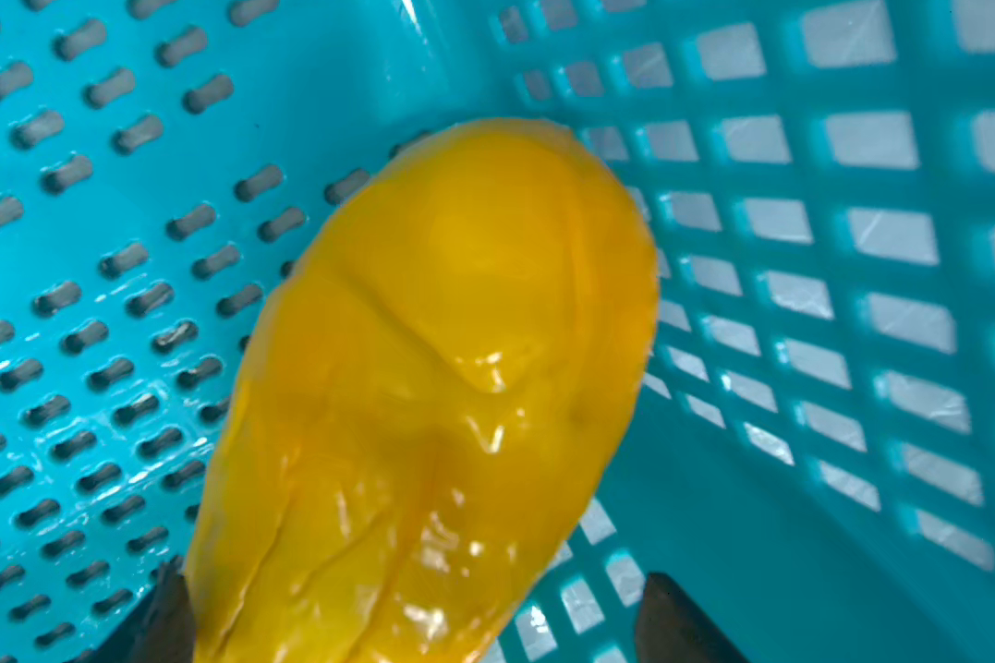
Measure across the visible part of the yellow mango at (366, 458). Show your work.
True size ≈ 5.4 cm
Edges: (235, 391), (556, 556)
Apparent size = sqrt((556 - 235)^2 + (556 - 391)^2) = 361 px
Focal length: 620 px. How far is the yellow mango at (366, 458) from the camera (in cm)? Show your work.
Distance = focal length * true size / apparent size = 620 * 5.4 / 361 = 9.3 cm
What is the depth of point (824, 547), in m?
0.10
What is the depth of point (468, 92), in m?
0.12
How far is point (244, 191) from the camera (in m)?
0.13
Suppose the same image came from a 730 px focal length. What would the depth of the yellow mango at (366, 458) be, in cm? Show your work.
Distance = focal length * true size / apparent size = 730 * 5.4 / 361 = 10.9 cm
